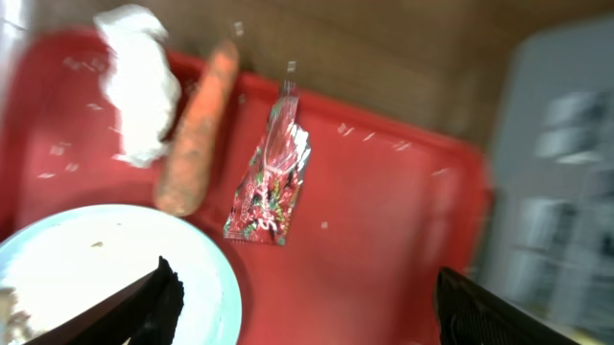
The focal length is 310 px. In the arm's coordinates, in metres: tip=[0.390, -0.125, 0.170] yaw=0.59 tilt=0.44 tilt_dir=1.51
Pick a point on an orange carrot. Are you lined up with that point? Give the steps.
Orange carrot: at (184, 178)
Where the gripper would land: (250, 191)
Error right in the picture ≈ -0.048 m
Error up in the picture ≈ 0.016 m
Picture right, in the arm's axes = (cos(yaw), sin(yaw)) = (cos(0.59), sin(0.59)) = (0.831, 0.556)
Picture up, in the arm's axes = (-sin(yaw), cos(yaw)) = (-0.556, 0.831)
Move = error right × picture right + error up × picture up = -0.048 × (0.831, 0.556) + 0.016 × (-0.556, 0.831) = (-0.049, -0.013) m
Target = tip + move = (0.390, -0.125) + (-0.049, -0.013) = (0.341, -0.138) m
Length of the move = √((-0.049)² + (-0.013)²) = 0.051 m
Lined up (within 0.02 m)? 0.051 ≥ 0.02, so no
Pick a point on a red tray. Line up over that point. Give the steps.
Red tray: at (338, 287)
Where the gripper would land: (250, 191)
Error right in the picture ≈ 0.083 m
Error up in the picture ≈ -0.099 m
Picture right, in the arm's axes = (cos(yaw), sin(yaw)) = (cos(0.59), sin(0.59)) = (0.831, 0.556)
Picture up, in the arm's axes = (-sin(yaw), cos(yaw)) = (-0.556, 0.831)
Move = error right × picture right + error up × picture up = 0.083 × (0.831, 0.556) + (-0.099) × (-0.556, 0.831) = (0.124, -0.036) m
Target = tip + move = (0.390, -0.125) + (0.124, -0.036) = (0.514, -0.161) m
Length of the move = √(0.124² + (-0.036)²) = 0.129 m
Lined up to begin with (within 0.02 m)? 0.129 ≥ 0.02, so no
